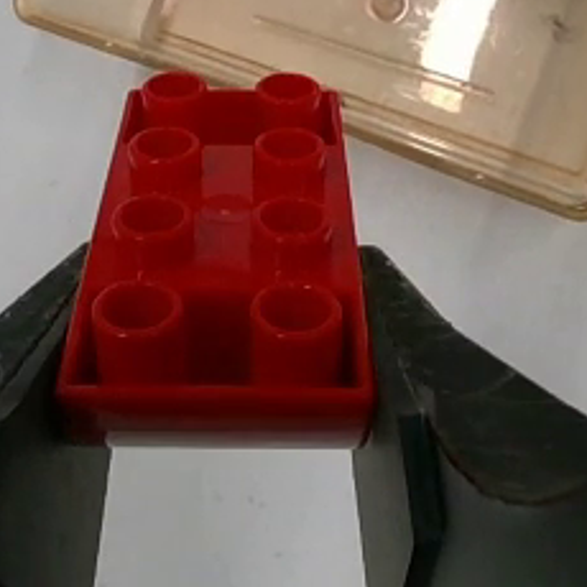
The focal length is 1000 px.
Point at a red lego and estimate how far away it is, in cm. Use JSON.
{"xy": [218, 327], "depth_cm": 10.8}
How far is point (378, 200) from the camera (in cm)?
29.4
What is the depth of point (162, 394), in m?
0.10
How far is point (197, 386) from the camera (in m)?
0.10
